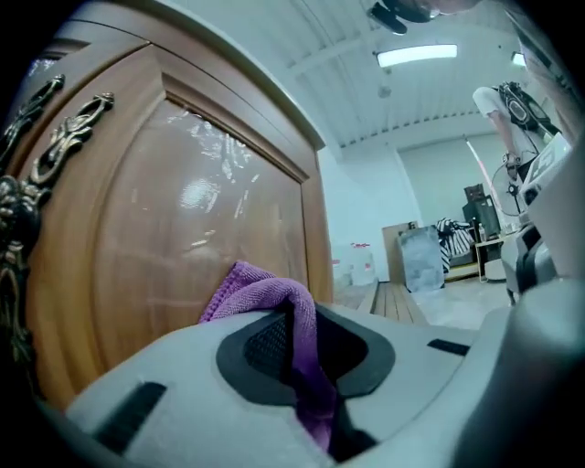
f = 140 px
- the purple cloth located at [273, 297] depth: 0.09 meters
- measured distance the purple cloth located at [273, 297] to the spot at pixel [342, 149]: 3.59 meters
- camera depth of the spot at pixel [189, 188]: 0.08 meters
- point-to-point distance the spot at pixel [226, 195]–the spot at pixel [189, 188]: 0.03 meters
- extra depth of the spot at pixel [357, 232] over the spot at pixel [362, 272]: 0.85 meters
